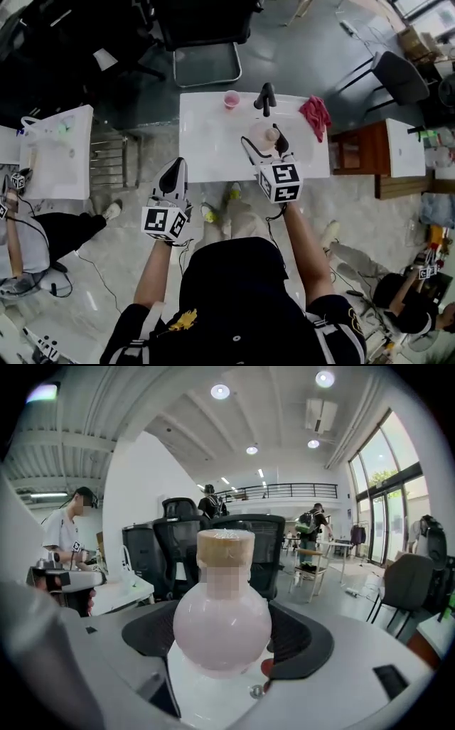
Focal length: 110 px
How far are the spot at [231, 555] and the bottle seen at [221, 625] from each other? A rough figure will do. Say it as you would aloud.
Four centimetres.
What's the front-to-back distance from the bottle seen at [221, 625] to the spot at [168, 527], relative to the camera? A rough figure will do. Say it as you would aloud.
Seventy-three centimetres.
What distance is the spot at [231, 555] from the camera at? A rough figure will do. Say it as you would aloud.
Six centimetres.
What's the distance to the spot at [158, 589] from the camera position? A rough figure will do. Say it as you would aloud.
One hundred sixteen centimetres.
